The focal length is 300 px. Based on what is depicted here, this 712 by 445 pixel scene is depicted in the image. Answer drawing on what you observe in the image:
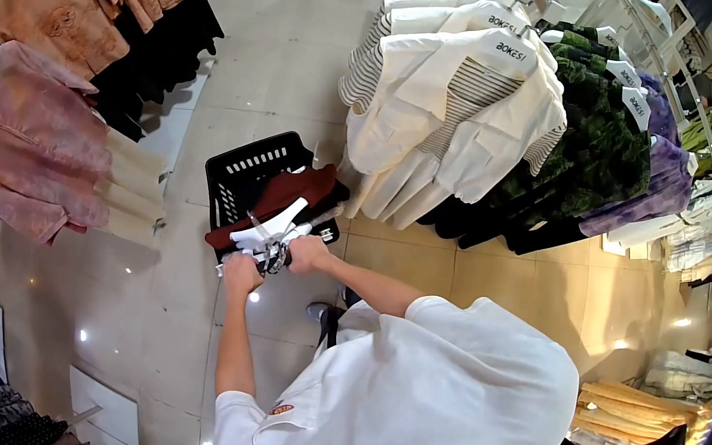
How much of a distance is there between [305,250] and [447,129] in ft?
1.288

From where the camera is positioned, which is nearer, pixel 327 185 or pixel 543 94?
pixel 543 94

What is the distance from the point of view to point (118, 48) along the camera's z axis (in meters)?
0.705

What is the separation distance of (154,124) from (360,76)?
5.044 feet

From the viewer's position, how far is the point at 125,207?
98.0 cm

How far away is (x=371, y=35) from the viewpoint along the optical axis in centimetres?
44.9

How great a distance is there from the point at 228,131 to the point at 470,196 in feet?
4.389

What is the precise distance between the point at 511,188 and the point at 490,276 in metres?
0.932

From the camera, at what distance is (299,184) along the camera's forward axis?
790 millimetres

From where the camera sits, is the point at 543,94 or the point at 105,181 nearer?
the point at 543,94

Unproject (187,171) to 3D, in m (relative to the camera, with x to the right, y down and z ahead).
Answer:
(-0.917, -0.266, 1.421)

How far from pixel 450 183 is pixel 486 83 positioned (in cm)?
34.7

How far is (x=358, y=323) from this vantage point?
0.582 metres

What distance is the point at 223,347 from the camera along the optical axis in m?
0.439

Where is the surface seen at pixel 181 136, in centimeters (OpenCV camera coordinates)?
(-99.4, -48.2, 143.9)

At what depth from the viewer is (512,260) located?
161.4 centimetres

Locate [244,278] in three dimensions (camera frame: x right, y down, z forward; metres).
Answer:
(-0.228, 0.119, 0.580)

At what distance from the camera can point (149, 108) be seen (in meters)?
1.401

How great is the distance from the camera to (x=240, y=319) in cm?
50.2

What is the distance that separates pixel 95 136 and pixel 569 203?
150.6 centimetres
